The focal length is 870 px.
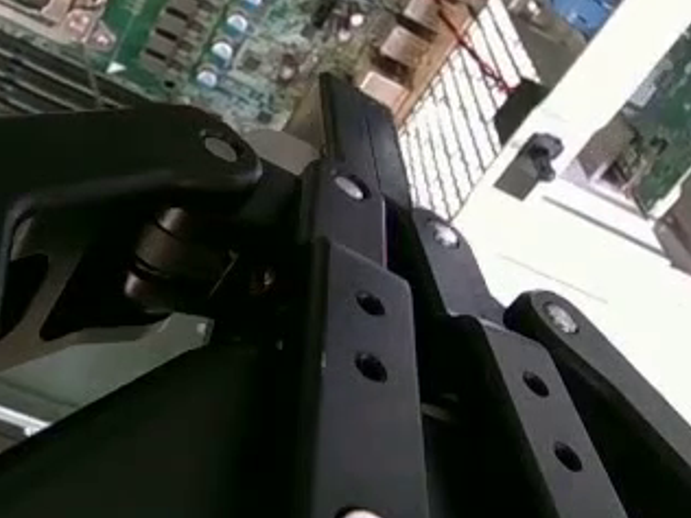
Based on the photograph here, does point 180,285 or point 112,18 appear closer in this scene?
point 180,285

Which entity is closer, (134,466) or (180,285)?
(134,466)

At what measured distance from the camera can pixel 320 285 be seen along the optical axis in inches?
3.54

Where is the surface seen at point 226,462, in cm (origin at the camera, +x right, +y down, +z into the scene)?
(-1.0, 1.7, 7.6)

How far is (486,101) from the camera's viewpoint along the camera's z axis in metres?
0.263

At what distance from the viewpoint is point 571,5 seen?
21.8 centimetres

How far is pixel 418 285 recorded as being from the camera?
114 millimetres

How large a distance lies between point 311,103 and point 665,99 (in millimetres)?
243

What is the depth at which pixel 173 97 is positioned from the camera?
0.364 m

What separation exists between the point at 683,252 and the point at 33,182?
283 millimetres

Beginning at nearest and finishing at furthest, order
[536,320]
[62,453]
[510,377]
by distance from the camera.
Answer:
[62,453] < [510,377] < [536,320]

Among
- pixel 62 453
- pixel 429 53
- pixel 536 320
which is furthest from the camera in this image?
pixel 429 53

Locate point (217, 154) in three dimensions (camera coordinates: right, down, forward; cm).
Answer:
(-1.6, -1.3, 10.6)

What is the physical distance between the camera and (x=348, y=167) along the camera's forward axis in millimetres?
122

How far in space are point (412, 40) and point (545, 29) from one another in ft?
0.351

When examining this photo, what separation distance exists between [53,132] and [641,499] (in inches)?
3.05

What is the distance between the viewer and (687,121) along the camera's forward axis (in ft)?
1.081

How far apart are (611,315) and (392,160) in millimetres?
371

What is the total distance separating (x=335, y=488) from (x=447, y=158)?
8.12 inches

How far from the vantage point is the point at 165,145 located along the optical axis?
10.0 centimetres

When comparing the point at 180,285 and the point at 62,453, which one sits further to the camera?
the point at 180,285

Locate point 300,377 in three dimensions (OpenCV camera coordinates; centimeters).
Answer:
(-0.4, 1.0, 7.9)

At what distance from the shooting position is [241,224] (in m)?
0.105
